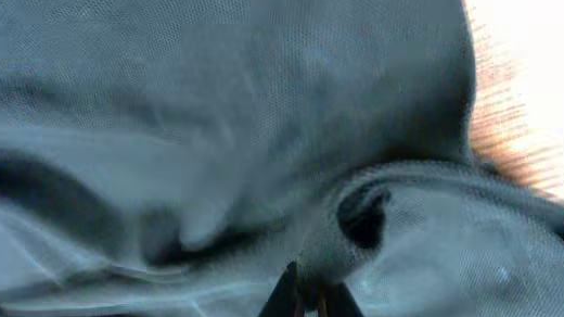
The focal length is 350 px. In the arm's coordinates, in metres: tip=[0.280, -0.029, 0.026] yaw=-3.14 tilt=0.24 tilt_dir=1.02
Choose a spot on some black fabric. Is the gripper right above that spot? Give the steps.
Black fabric: at (407, 226)
Where the gripper would land: (328, 201)
Gap right in the image ≈ 0.027 m
Gap up in the image ≈ -0.006 m
Image right, in the arm's axes = (cos(yaw), sin(yaw)) = (cos(-3.14), sin(-3.14)) = (-1.000, -0.002)
Image up, in the arm's axes = (-sin(yaw), cos(yaw)) = (0.002, -1.000)
Move = gap right × image right + gap up × image up = 0.027 × (-1.000, -0.002) + (-0.006) × (0.002, -1.000) = (-0.027, 0.006) m
Goal = tip + move = (0.280, -0.029) + (-0.027, 0.006) = (0.253, -0.023) m
Length of the move = √((-0.027)² + 0.006²) = 0.028 m
Lined up (within 0.02 m)? 0.028 ≥ 0.02, so no
